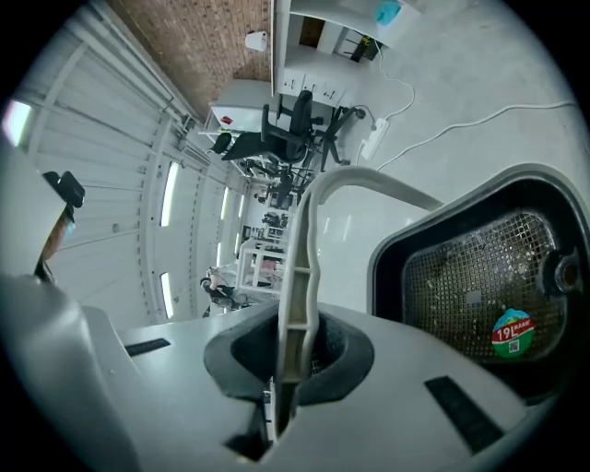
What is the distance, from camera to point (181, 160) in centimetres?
230.7

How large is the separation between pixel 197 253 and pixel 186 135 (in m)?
3.220

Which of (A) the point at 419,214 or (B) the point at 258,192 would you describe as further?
(B) the point at 258,192

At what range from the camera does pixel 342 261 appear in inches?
30.71

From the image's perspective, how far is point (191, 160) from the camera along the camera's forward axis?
2660 millimetres

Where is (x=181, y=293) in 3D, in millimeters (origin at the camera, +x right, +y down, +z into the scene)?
(-3200, 1705, 3078)

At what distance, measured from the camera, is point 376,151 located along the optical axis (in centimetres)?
57.5

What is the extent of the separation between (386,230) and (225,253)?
5205mm

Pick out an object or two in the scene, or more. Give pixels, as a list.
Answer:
- handle [305,248]
- container [478,276]

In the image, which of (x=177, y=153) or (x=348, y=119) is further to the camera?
(x=177, y=153)

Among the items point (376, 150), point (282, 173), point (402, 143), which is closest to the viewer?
point (402, 143)

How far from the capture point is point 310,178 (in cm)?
208.3

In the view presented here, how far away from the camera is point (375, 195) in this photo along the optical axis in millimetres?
569

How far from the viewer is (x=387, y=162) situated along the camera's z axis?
492 millimetres

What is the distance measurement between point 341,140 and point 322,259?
3.400ft

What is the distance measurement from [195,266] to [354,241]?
4561mm

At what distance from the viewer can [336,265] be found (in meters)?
0.844

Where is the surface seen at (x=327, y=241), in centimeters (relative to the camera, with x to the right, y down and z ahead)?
(25.0, 7.1, 106.0)
